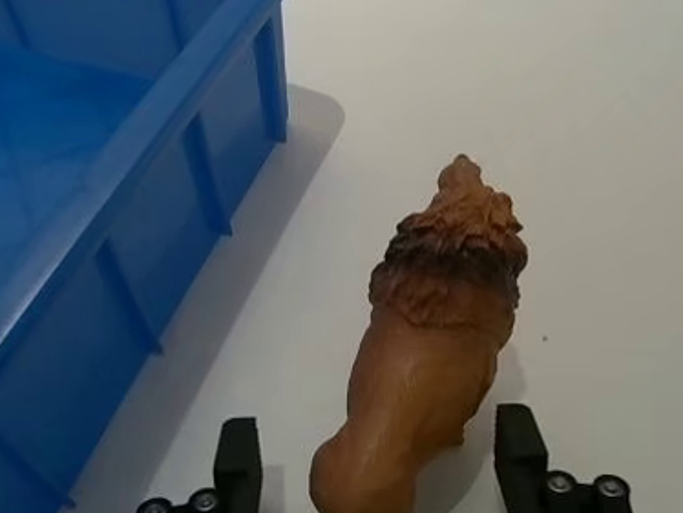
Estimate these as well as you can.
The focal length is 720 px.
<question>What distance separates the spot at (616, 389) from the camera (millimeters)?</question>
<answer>Looks like 205 mm.</answer>
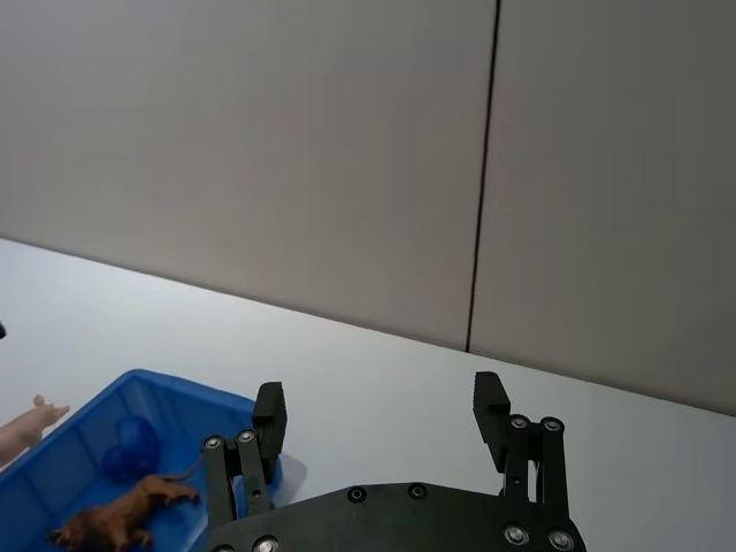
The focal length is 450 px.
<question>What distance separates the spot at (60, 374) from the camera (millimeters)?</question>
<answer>Looks like 549 mm.</answer>
